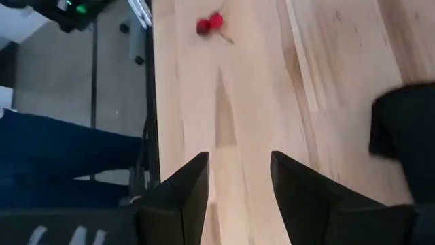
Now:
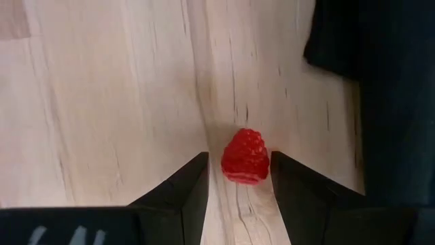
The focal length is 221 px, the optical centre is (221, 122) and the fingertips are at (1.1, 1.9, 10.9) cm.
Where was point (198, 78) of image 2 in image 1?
[310, 159]
